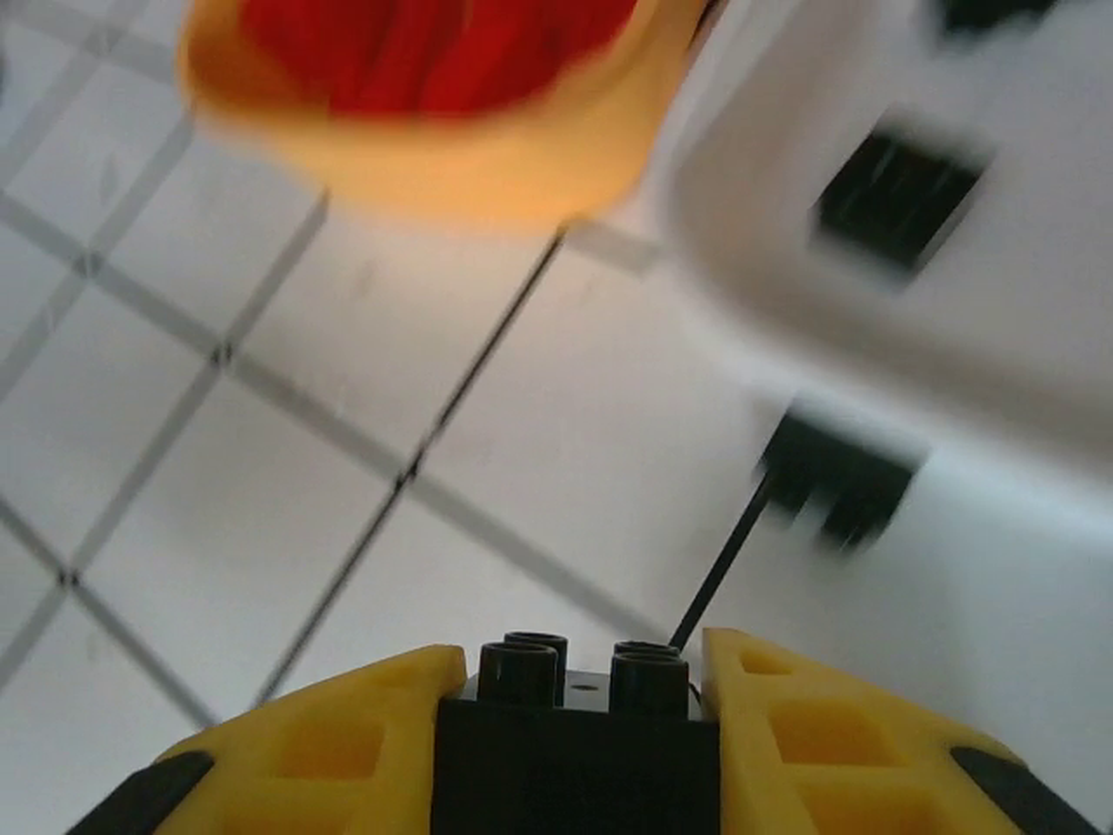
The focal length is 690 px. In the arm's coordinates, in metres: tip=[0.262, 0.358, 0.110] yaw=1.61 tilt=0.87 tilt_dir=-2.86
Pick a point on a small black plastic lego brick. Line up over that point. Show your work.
Small black plastic lego brick: pixel (574, 780)
Where the gripper would land: (571, 678)
Offset right in the picture ≈ 0.006 m
Offset up in the picture ≈ -0.010 m
Picture right, in the arm's axes = (cos(yaw), sin(yaw)) = (cos(1.61), sin(1.61)) = (-0.039, 0.999)
Picture up, in the arm's axes = (-sin(yaw), cos(yaw)) = (-0.999, -0.039)
Move = offset right * picture right + offset up * picture up = 0.006 * (-0.039, 0.999) + (-0.010) * (-0.999, -0.039) = (0.010, 0.006) m
Target = tip + move = (0.262, 0.358) + (0.010, 0.006) = (0.272, 0.364) m
Distance to move = sqrt(0.010^2 + 0.006^2) = 0.012 m
Lined up before moving (within 0.02 m)? 0.012 < 0.02, so yes
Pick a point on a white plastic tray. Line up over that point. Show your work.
White plastic tray: pixel (974, 331)
Where the gripper would land: (571, 678)
Offset right in the picture ≈ 0.088 m
Offset up in the picture ≈ 0.087 m
Picture right, in the arm's axes = (cos(yaw), sin(yaw)) = (cos(1.61), sin(1.61)) = (-0.039, 0.999)
Picture up, in the arm's axes = (-sin(yaw), cos(yaw)) = (-0.999, -0.039)
Move = offset right * picture right + offset up * picture up = 0.088 * (-0.039, 0.999) + 0.087 * (-0.999, -0.039) = (-0.090, 0.085) m
Target = tip + move = (0.262, 0.358) + (-0.090, 0.085) = (0.172, 0.443) m
Distance to move = sqrt((-0.090)^2 + 0.085^2) = 0.124 m
Lined up before moving (within 0.02 m)? 0.124 >= 0.02, so no
